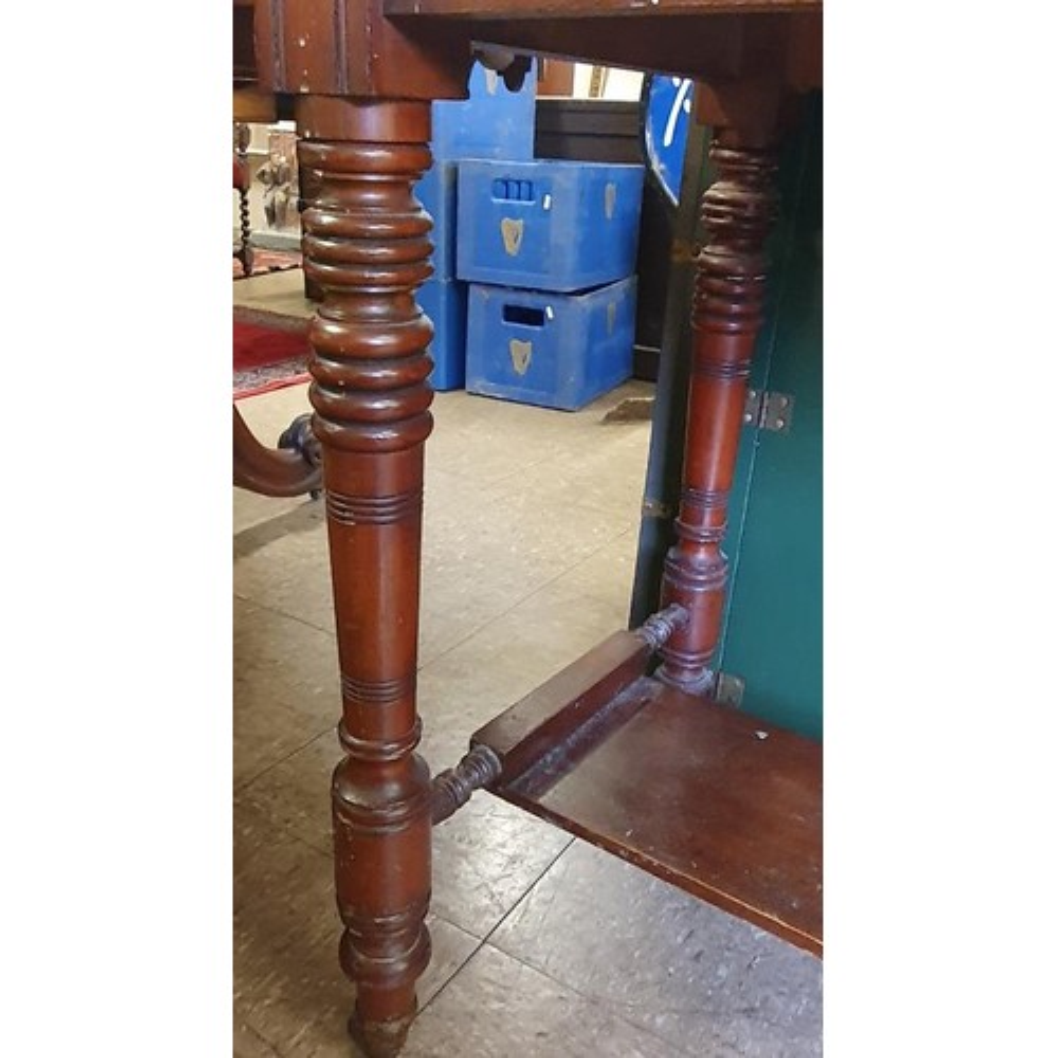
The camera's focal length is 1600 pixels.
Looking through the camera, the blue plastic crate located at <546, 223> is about 3.6m away.
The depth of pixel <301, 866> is 1.9m.
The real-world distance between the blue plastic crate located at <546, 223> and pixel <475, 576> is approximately 1.2m.
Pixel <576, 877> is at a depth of 1.9m.
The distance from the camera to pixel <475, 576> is 2.6m.
